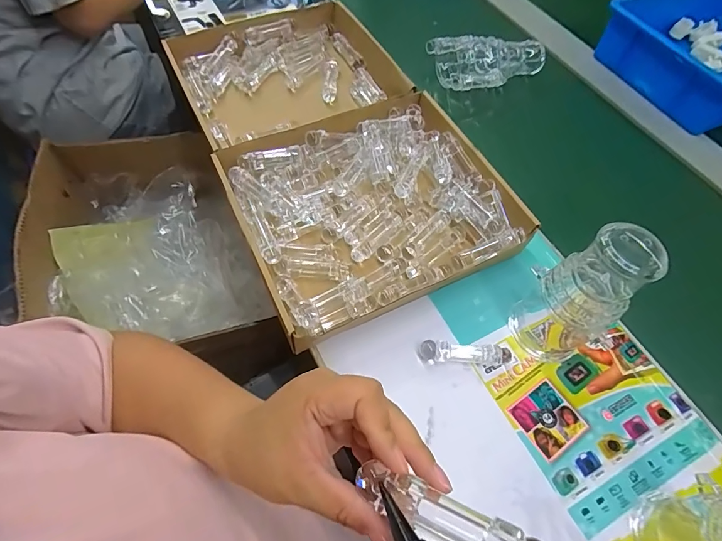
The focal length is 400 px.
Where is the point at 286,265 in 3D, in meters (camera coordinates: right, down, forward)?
(-0.087, -0.006, 0.472)

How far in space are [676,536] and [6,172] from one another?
2200 millimetres

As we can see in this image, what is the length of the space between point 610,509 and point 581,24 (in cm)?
158.7

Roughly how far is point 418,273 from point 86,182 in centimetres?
68.4

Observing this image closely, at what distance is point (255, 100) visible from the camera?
0.655 metres

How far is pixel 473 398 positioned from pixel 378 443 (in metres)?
0.256

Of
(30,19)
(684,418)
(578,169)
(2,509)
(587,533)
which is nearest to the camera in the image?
(2,509)

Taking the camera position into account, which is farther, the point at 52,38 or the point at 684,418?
the point at 52,38

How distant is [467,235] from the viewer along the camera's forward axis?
20.22 inches

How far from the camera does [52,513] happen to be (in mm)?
196

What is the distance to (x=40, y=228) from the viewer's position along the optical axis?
25.97 inches

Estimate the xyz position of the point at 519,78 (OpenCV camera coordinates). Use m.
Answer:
(0.285, -0.346, 0.724)

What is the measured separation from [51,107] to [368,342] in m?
0.720

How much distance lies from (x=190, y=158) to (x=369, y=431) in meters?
0.741

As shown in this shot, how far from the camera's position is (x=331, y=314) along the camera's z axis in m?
0.447

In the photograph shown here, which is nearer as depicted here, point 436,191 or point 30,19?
point 436,191

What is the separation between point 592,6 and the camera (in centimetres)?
133.9

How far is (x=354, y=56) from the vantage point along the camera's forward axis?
67.3 centimetres

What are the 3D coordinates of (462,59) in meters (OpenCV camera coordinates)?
(0.170, -0.353, 0.674)

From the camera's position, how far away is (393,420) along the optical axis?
0.211 metres

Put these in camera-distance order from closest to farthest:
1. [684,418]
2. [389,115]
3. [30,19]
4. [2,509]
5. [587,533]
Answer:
1. [2,509]
2. [587,533]
3. [684,418]
4. [389,115]
5. [30,19]

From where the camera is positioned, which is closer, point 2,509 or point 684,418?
point 2,509

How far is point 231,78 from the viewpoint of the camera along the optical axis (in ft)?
2.084
